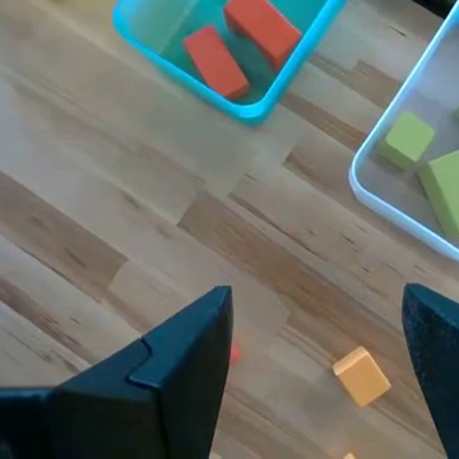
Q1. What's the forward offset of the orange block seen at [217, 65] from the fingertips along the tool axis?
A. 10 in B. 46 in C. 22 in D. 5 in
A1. A.

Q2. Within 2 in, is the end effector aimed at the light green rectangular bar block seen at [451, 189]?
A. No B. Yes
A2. A.

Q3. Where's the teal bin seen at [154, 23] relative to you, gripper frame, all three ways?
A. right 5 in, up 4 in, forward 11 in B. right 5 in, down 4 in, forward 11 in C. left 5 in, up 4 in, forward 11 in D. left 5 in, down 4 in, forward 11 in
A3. C.

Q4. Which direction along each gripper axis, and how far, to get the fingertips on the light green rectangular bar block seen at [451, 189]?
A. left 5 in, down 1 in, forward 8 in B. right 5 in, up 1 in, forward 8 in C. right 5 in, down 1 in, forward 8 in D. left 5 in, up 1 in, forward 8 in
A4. C.

